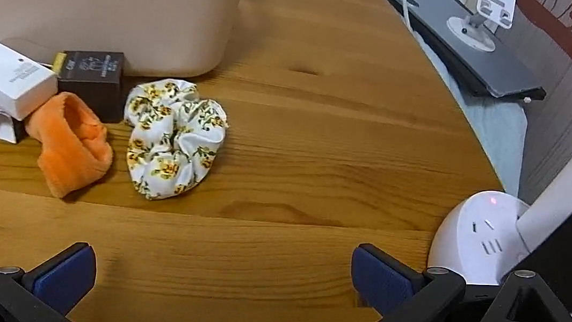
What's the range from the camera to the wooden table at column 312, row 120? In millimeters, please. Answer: about 274 mm
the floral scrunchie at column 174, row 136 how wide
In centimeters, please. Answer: about 5.3 cm
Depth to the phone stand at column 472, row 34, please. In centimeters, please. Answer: about 57.2 cm
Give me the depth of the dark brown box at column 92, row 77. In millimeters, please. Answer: about 216 mm
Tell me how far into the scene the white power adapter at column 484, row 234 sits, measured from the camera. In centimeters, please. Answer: about 18.6 cm
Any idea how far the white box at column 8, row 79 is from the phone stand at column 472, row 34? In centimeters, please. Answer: about 67.3 cm
